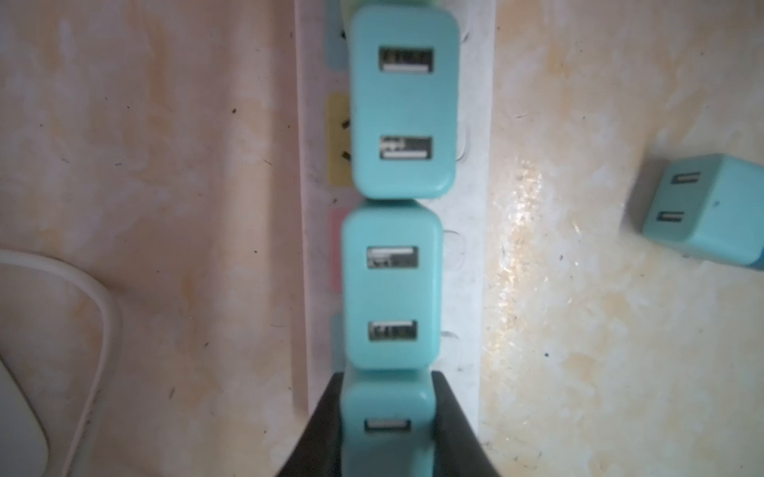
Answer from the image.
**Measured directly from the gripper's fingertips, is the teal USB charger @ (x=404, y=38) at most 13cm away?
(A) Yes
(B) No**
(A) Yes

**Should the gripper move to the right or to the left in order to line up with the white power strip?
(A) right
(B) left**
(B) left

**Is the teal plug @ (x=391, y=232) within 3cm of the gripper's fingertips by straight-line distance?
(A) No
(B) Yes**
(A) No

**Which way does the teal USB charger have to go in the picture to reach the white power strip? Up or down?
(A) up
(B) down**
(B) down

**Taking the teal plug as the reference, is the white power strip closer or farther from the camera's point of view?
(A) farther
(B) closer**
(A) farther

